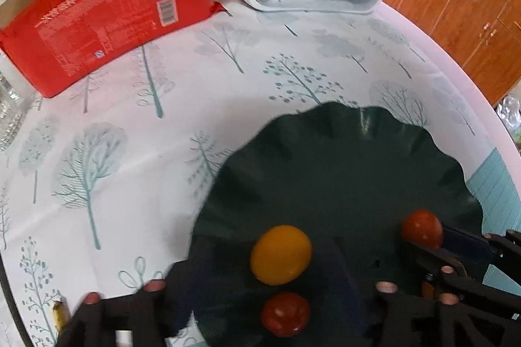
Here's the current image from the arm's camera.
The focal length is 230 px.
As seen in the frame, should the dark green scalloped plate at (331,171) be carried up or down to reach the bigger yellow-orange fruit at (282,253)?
down
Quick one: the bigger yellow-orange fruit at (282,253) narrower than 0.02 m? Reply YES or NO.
NO.
